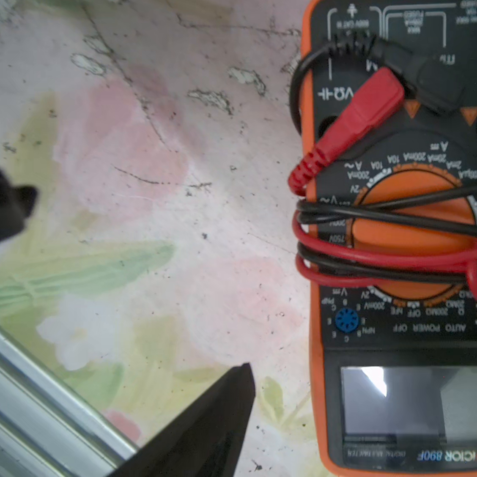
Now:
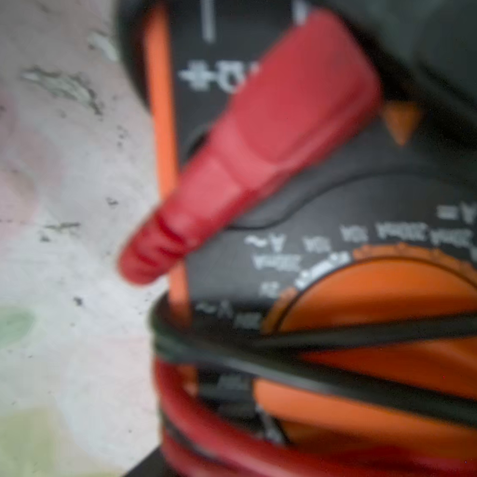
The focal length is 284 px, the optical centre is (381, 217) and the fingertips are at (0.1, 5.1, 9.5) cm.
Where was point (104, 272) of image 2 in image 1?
[223, 215]
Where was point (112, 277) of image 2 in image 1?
[228, 218]
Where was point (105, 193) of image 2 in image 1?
[229, 163]
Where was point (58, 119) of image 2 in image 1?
[206, 118]
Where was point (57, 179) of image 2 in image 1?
[201, 155]
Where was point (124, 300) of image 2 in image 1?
[234, 234]
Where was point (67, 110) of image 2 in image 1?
[212, 112]
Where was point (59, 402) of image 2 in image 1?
[183, 311]
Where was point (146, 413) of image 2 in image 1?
[241, 318]
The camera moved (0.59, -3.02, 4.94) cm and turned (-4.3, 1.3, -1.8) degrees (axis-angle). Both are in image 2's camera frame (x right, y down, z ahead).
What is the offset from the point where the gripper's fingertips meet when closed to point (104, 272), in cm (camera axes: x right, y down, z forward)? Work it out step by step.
Same point in image 1: (223, 215)
Lens distortion: small
With the camera's turn undone = (223, 215) rotated by (4.3, -1.3, 1.8) degrees = (214, 188)
Shift in x = 214 - 104 = 110 px
Pixels from centre = 214 - 381 = -167 px
Depth = (focal length * move right - pixels from centre * move ahead) / shift = (284 * 0.59 - (-167) * 4.94) / 110 = (167.56 - (-824.98)) / 110 = 992.54 / 110 = 9.0 cm
Right of the camera: about -8.9 cm
Down from the camera: about 1.6 cm
From the fingertips = (right, down, depth) - fingertips = (-8.9, 1.6, 9.0) - (0.1, 5.1, 9.5) = (-9.0, -3.5, -0.5) cm
Between the fingers? no
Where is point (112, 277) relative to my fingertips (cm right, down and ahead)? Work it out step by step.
Same point in image 1: (228, 218)
Lens distortion: small
With the camera's turn undone = (228, 218) rotated by (4.3, -1.3, 1.8) degrees = (219, 192)
Shift in x = 219 - 112 = 107 px
Pixels from centre = 219 - 381 = -162 px
Depth = (focal length * move right - pixels from centre * move ahead) / shift = (284 * 0.59 - (-162) * 4.94) / 107 = (167.56 - (-800.28)) / 107 = 967.84 / 107 = 9.0 cm
Right of the camera = (x - centre x) * depth / focal length = (112 - 381) * 9.0 / 284 = -8.5 cm
Down from the camera = (y - centre y) * depth / focal length = (277 - 217) * 9.0 / 284 = 1.9 cm
From the fingertips = (right, down, depth) - fingertips = (-8.5, 1.9, 9.0) - (0.1, 5.1, 9.5) = (-8.6, -3.2, -0.5) cm
Between the fingers? no
